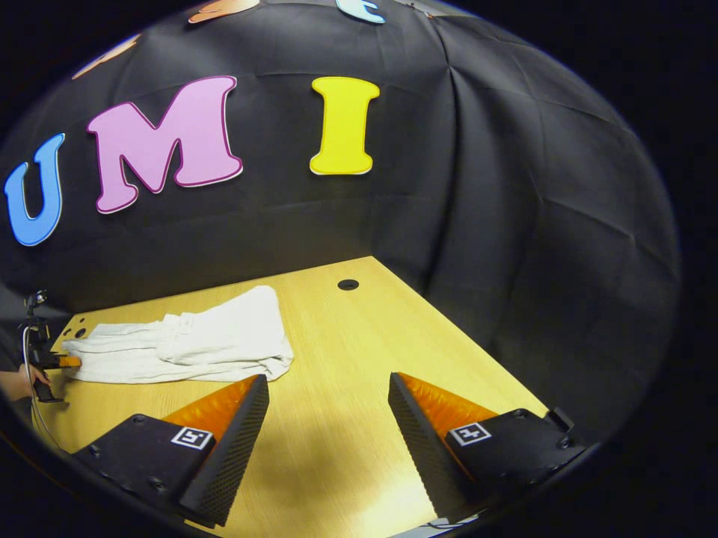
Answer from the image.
The camera depth at point 471,428 is 7 cm.
Along the camera's viewing axis, point 122,253 is 41 cm out.
Point 232,161 appears at a camera distance of 43 cm.
From the look of it, point 419,368 is 38 cm from the camera.
Measured point to point, point 200,362 and point 308,326 are 25 cm apart.
Relative to the camera, point 197,284 sits at a depth of 60 cm.
The distance between the lens and point 308,326 is 49 cm.
The z-distance from the camera to point 200,362 is 35 cm.
